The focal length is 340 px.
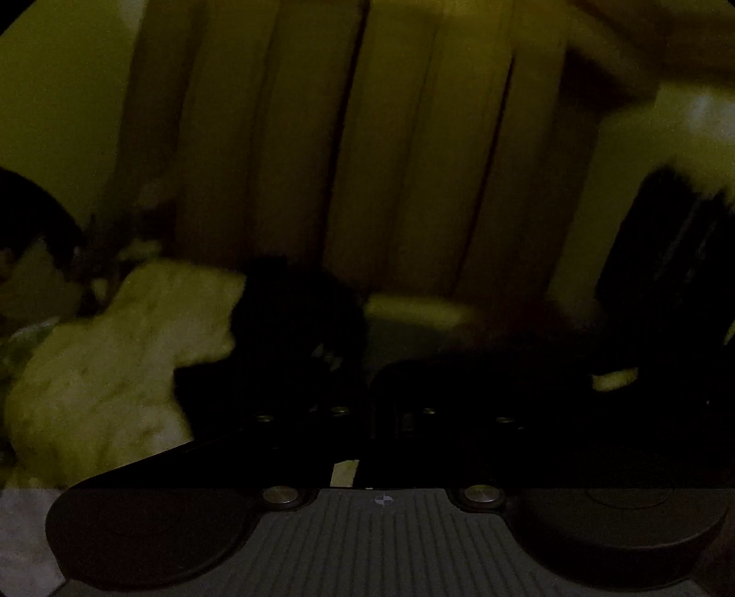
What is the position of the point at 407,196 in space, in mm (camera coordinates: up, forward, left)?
(539, 1504, -153)

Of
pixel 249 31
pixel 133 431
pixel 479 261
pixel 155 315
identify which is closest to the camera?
pixel 133 431

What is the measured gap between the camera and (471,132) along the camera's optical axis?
4.518 feet

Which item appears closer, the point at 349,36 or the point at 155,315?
the point at 155,315

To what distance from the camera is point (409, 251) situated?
5.337 ft

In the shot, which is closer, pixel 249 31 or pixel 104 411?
pixel 104 411

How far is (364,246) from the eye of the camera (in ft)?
5.242

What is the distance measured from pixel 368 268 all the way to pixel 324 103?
812mm

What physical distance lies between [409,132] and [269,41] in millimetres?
793

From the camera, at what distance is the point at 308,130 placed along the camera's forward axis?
133.8cm

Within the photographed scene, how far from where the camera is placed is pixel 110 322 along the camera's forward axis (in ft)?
1.977

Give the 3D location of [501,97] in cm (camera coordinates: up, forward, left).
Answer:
(101.3, 128.8, -59.5)

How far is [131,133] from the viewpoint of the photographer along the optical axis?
1.194m

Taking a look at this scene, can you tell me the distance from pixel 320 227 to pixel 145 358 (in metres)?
1.128

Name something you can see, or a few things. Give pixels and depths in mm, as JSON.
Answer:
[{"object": "pale crumpled bedding", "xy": [115, 368], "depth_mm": 515}, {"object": "dark rumpled garment", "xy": [294, 331], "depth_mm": 684}]

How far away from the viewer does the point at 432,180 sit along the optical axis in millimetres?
1478

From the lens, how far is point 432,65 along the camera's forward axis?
3.996ft

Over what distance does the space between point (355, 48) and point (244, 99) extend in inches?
21.27
